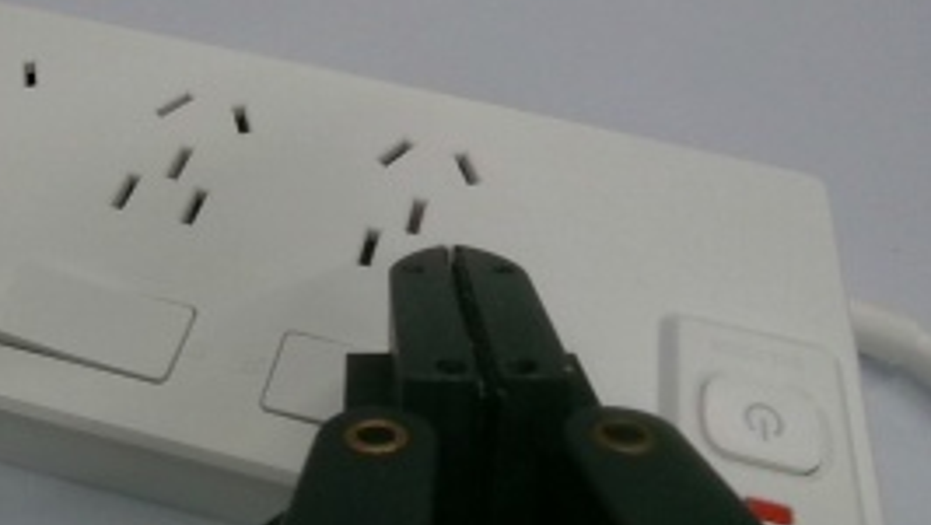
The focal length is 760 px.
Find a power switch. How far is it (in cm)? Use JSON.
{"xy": [761, 418], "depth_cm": 11.3}
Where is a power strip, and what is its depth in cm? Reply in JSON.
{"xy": [19, 229], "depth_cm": 12.7}
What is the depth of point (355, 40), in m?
0.203
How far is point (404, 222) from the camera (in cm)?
13.4
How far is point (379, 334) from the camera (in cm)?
11.6
